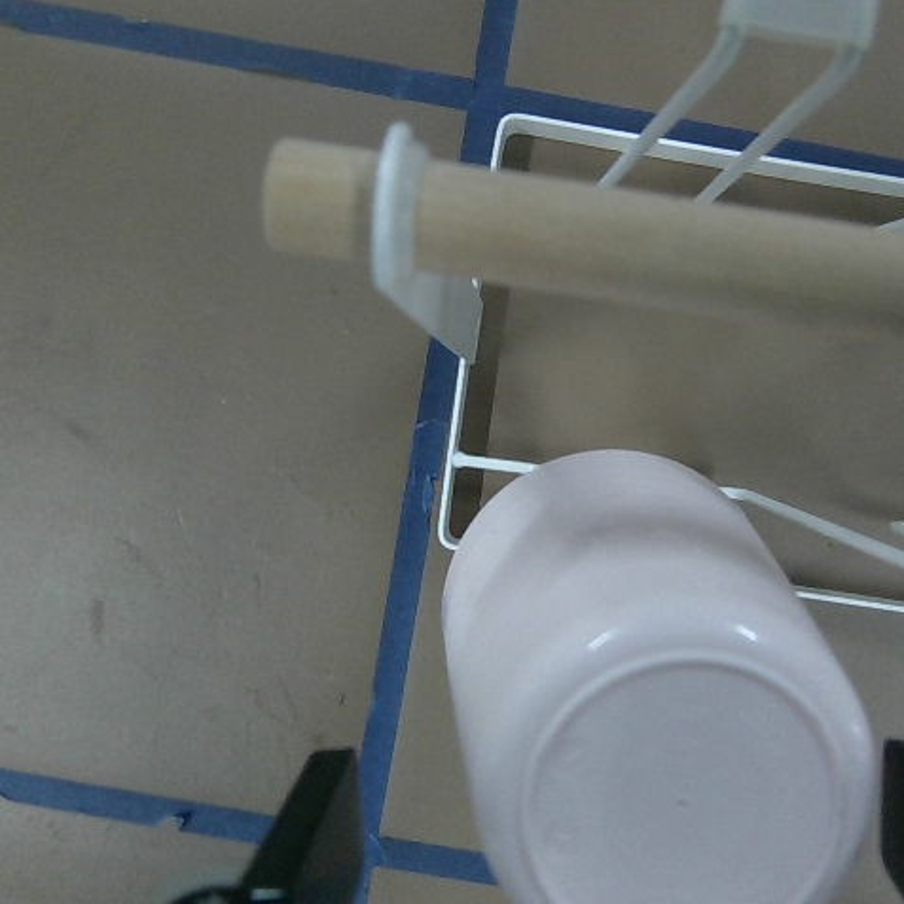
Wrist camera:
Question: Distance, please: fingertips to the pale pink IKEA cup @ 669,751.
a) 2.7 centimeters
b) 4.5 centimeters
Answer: b)

